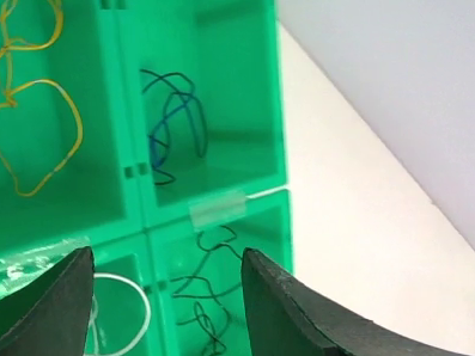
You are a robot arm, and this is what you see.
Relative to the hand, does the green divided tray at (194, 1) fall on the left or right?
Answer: Right.
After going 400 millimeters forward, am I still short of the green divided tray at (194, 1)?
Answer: no
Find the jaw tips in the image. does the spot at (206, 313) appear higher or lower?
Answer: Lower.
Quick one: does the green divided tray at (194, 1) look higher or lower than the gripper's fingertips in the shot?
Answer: Higher.
